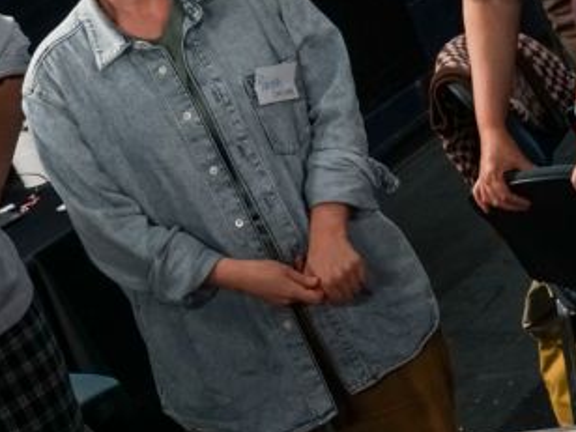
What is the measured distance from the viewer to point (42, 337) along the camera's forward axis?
3194 millimetres

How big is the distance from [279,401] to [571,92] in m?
0.86

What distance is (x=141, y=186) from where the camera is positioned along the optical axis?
289 centimetres

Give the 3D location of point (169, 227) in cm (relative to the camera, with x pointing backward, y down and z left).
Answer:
(-289, 2, 20)

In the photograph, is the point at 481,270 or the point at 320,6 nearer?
the point at 481,270

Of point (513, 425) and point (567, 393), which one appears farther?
point (513, 425)

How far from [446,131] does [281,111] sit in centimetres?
51

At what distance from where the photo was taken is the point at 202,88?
2837 mm

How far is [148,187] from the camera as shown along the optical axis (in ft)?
9.51

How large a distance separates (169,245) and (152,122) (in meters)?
0.21

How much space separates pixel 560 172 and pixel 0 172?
1.11 m

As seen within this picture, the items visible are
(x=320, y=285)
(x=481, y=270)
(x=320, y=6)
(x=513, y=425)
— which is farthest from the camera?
(x=320, y=6)

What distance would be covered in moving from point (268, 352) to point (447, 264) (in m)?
2.46

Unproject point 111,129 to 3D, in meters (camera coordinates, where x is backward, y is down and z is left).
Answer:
(-2.86, -0.14, 0.29)

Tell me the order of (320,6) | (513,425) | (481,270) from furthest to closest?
(320,6) > (481,270) > (513,425)

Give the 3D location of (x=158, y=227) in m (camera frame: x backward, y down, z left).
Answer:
(-2.86, 0.02, 0.22)

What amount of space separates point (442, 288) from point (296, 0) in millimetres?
2373

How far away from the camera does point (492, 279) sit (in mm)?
5055

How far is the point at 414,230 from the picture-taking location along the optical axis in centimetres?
578

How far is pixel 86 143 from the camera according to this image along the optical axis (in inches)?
113

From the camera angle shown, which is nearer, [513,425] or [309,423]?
[309,423]

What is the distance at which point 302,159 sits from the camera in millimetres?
2902

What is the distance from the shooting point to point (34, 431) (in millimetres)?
3149
